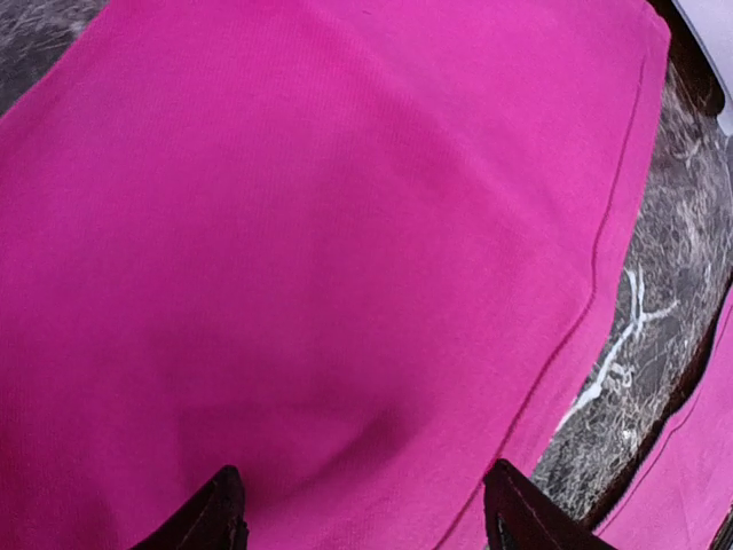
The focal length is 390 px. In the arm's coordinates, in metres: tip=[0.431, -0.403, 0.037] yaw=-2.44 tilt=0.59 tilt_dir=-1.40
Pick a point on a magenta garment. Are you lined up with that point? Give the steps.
Magenta garment: at (314, 237)
Spot straight below the gripper: (349, 464)
Offset right in the picture ≈ -0.010 m
Offset up in the picture ≈ 0.066 m
Picture right, in the arm's axes = (cos(yaw), sin(yaw)) = (cos(-2.44), sin(-2.44)) = (-0.764, -0.645)
Picture up, in the arm's axes = (-sin(yaw), cos(yaw)) = (0.645, -0.764)
Move = offset right × picture right + offset up × picture up = -0.010 × (-0.764, -0.645) + 0.066 × (0.645, -0.764) = (0.050, -0.044) m
Target = tip + move = (0.431, -0.403) + (0.050, -0.044) = (0.481, -0.447) m
Distance to move = √(0.050² + (-0.044)²) = 0.067 m
Lined up (within 0.02 m)? 0.067 ≥ 0.02, so no
